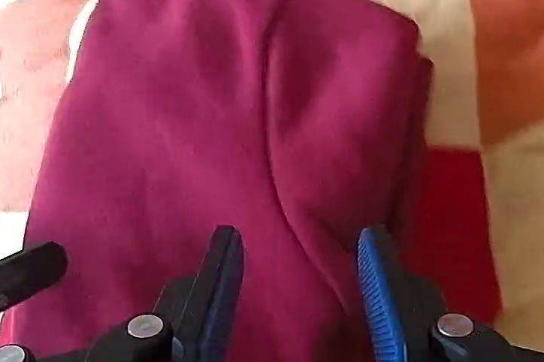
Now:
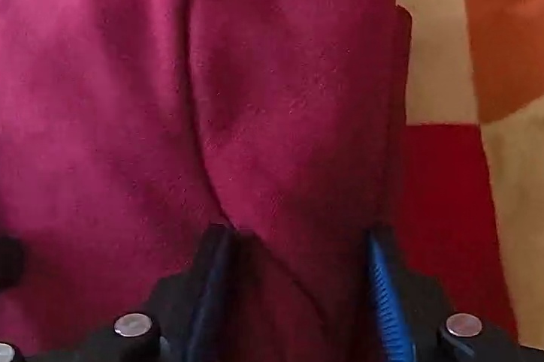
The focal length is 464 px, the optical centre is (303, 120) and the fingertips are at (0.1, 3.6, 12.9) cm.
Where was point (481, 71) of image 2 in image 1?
[484, 108]
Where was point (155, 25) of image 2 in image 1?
[242, 63]
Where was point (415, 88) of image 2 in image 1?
[433, 119]
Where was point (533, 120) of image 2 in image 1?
[520, 147]
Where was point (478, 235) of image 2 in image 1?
[473, 238]
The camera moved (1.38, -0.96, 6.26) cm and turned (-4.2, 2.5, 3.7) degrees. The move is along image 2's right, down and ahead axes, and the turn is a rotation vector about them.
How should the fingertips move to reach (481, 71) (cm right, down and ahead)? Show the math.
Match in image 1: (484, 108)
Lens distortion: too large to triangulate
Depth by eye ≈ 18.9 cm
Right of the camera ≈ 7.7 cm
Down from the camera ≈ -2.1 cm
From the fingertips = (right, down, depth) - fingertips = (7.7, -2.1, 18.9) - (0.1, 3.6, 12.9) = (7.6, -5.7, 6.0) cm
Between the fingers? no
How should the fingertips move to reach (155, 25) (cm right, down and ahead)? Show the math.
Match in image 1: (242, 63)
Lens distortion: too large to triangulate
Depth by eye ≈ 14.7 cm
Right of the camera ≈ -4.9 cm
Down from the camera ≈ -3.2 cm
From the fingertips = (right, down, depth) - fingertips = (-4.9, -3.2, 14.7) - (0.1, 3.6, 12.9) = (-5.0, -6.8, 1.8) cm
Between the fingers? no
